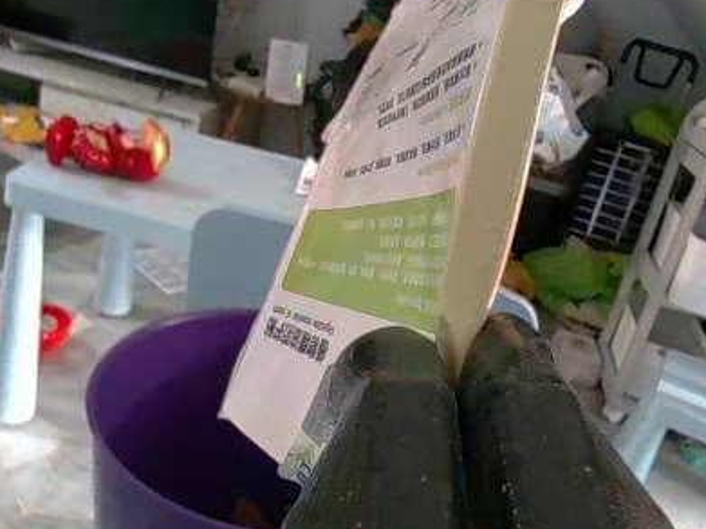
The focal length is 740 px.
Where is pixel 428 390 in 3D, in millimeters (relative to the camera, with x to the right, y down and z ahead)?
(8, 13, 74)

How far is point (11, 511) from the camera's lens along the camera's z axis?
1117 mm

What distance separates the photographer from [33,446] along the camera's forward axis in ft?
4.09

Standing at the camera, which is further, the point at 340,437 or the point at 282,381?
the point at 282,381

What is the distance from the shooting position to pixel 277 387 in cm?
16.5

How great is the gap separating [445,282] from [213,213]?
27.55 inches

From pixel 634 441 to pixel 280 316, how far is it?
4.397 feet

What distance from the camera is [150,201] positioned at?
3.778ft

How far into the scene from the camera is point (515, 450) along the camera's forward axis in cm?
6.5

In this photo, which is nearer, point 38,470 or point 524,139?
point 524,139

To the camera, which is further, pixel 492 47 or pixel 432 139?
pixel 432 139

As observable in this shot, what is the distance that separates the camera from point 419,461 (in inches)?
2.53

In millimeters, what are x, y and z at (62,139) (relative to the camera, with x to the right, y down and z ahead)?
(-447, -192, 1164)

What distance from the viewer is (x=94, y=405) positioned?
0.51 m

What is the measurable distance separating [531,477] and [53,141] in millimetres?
1221

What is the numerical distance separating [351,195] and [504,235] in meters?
0.07

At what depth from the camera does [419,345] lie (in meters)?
0.09
